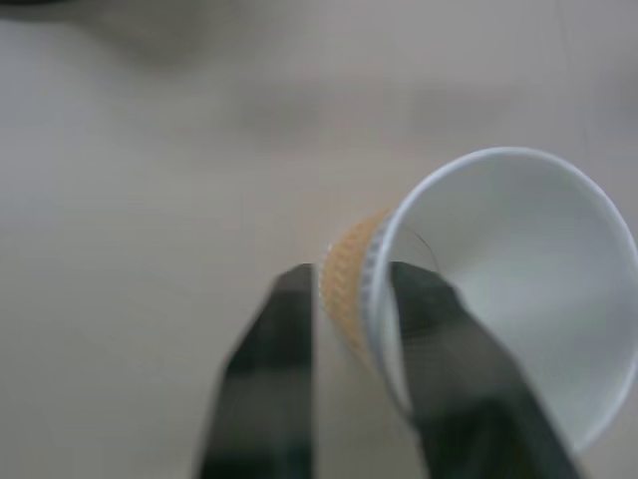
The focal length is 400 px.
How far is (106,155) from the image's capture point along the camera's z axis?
0.478ft

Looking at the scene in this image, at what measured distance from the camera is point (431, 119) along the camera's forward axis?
18.7 cm

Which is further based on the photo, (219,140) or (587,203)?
(219,140)

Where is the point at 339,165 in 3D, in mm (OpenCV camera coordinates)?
(11, -33, 174)

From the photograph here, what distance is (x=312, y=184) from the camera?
0.169 metres

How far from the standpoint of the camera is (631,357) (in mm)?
91

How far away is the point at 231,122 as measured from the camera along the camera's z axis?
15.7 cm

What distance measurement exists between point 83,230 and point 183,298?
0.145 feet

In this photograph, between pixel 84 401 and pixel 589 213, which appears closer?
pixel 589 213

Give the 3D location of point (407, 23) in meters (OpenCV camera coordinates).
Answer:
(0.045, -0.103, 0.186)

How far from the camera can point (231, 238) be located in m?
0.158

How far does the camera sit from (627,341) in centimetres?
9.3

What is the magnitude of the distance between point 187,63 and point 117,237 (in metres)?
0.073

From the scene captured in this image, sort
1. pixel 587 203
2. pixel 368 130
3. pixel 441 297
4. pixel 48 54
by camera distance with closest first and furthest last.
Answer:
pixel 441 297
pixel 587 203
pixel 48 54
pixel 368 130

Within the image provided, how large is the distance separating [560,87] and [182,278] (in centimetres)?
22.0

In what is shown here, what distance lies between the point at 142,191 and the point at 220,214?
3.0 centimetres

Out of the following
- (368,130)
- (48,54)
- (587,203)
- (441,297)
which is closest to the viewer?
(441,297)

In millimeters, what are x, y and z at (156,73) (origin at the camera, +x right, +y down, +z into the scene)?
(-61, -64, 150)

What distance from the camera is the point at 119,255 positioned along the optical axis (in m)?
0.147

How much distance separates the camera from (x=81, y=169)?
0.143 meters

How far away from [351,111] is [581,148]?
14.0 cm

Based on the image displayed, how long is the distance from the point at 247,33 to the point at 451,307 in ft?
0.472

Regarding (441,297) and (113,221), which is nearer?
(441,297)
